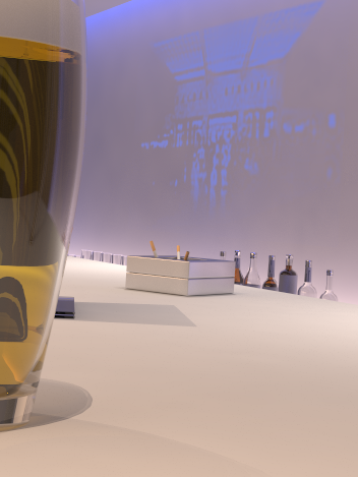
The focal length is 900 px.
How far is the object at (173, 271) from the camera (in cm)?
139.3
